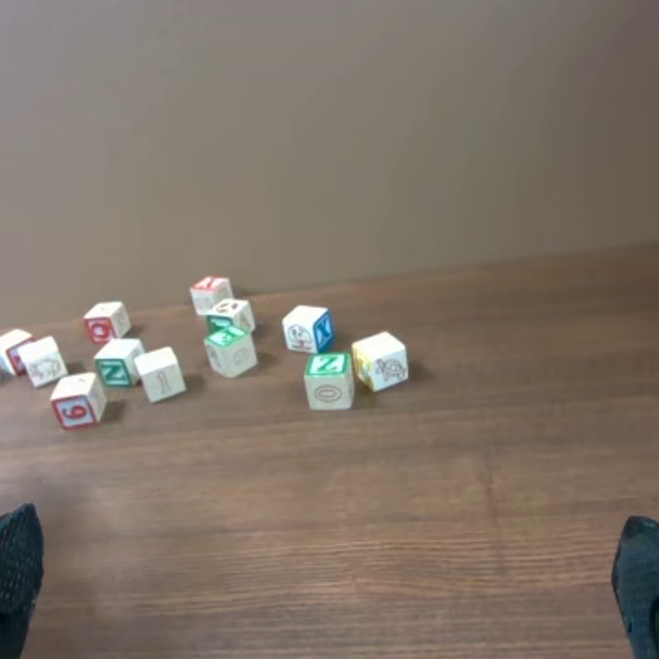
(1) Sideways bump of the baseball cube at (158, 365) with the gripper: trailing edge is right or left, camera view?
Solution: right
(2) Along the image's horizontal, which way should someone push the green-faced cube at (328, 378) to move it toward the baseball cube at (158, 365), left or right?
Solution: left
